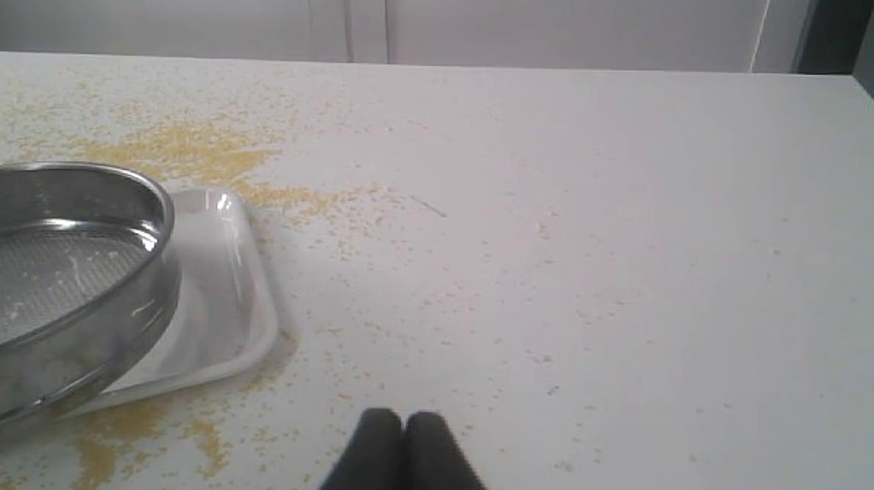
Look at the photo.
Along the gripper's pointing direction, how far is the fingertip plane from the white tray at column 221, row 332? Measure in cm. Around 25.5 centimeters.
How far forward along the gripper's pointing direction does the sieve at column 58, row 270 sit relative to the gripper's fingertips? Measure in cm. Around 30.7 centimeters.
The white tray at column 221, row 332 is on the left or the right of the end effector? Left.
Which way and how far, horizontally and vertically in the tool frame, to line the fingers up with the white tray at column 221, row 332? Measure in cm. 9.5 centimeters left, 9.7 centimeters down.
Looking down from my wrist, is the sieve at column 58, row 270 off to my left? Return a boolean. True
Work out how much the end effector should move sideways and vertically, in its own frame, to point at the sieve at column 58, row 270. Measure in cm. 20.2 centimeters left, 8.0 centimeters down.
